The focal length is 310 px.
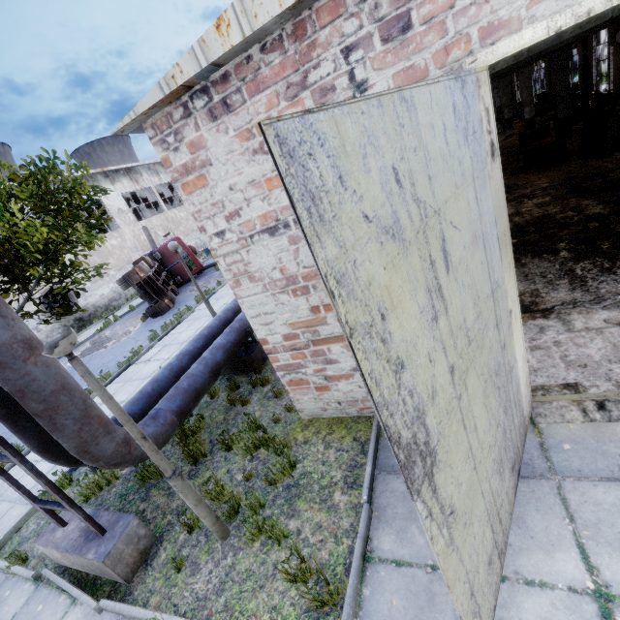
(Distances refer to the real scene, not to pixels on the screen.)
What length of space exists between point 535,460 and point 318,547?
107 inches

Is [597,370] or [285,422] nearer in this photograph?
[597,370]

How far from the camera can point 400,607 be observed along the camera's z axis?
2920 millimetres

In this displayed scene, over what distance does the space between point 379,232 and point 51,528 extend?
6.67 meters

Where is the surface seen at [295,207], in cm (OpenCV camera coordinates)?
(-4, -31, 93)

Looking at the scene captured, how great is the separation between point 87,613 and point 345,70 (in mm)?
7074

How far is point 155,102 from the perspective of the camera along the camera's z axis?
3295mm

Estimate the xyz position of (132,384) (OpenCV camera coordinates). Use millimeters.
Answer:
(-5833, 2432, 10172)

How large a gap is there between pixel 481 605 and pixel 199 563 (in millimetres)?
3426

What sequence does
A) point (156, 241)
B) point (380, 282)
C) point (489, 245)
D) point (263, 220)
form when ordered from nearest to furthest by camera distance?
point (380, 282) → point (489, 245) → point (263, 220) → point (156, 241)

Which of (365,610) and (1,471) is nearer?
(365,610)

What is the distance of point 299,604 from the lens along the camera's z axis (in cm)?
324

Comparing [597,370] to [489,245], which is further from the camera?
[597,370]

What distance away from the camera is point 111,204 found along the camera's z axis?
2602 centimetres

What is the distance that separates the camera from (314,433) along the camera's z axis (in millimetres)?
5230

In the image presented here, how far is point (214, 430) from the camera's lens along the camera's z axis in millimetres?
6352

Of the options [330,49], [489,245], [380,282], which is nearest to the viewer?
[380,282]

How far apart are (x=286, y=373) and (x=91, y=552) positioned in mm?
3468

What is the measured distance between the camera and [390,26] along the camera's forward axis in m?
2.64

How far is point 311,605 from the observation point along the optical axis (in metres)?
3.04

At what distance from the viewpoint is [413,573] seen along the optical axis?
311 cm

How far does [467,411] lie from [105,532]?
508 centimetres

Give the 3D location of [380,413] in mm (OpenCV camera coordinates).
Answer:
(288, 423, 1272)
